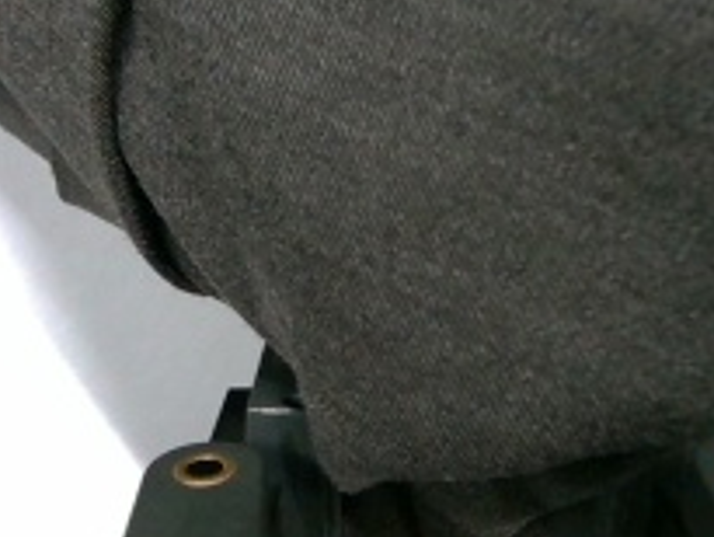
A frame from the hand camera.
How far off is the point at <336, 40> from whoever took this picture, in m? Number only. 0.066
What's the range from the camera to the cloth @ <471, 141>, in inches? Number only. 2.5
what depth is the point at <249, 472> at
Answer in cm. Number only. 7.1
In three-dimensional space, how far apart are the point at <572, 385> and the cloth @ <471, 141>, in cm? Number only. 2.2
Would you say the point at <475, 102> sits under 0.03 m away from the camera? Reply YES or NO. NO
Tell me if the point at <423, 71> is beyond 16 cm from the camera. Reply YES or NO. NO
